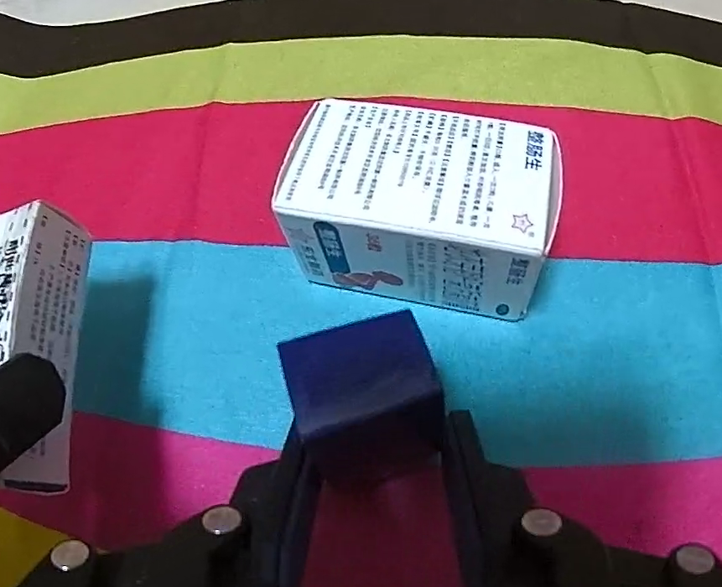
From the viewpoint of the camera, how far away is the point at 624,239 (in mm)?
152

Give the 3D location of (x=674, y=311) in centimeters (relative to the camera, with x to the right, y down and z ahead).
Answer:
(9.7, 0.6, 13.9)

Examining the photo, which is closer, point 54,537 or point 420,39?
point 54,537

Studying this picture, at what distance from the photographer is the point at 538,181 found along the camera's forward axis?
11.6 cm

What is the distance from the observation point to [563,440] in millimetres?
129

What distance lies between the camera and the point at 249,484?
3.54 inches

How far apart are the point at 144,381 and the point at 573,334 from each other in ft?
0.431

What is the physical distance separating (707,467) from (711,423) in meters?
0.013

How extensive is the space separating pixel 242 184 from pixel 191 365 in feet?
0.218

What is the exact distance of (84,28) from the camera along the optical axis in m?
0.248

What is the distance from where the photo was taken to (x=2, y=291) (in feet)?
0.348

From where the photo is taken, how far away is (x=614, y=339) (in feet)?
0.455

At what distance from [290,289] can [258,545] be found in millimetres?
94

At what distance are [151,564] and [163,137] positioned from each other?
0.175 metres

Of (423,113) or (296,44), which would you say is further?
(296,44)

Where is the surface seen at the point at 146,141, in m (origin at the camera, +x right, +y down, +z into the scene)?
(-0.090, -0.063, 0.196)

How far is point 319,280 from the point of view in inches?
6.04

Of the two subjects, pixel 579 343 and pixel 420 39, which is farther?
pixel 420 39

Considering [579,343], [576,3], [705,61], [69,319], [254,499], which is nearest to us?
[254,499]

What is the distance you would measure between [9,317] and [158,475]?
64 mm

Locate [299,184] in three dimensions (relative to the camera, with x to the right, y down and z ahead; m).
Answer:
(-0.015, -0.027, 0.125)

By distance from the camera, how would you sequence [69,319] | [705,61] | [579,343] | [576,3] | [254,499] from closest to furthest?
[254,499] < [69,319] < [579,343] < [705,61] < [576,3]

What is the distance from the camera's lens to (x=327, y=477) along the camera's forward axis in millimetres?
113
